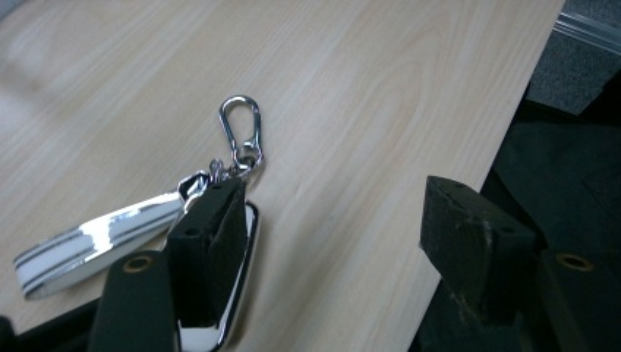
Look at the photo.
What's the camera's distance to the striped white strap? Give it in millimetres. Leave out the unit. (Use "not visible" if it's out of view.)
134
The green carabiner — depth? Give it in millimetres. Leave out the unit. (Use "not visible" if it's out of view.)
not visible
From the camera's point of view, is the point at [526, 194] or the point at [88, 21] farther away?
point at [526, 194]
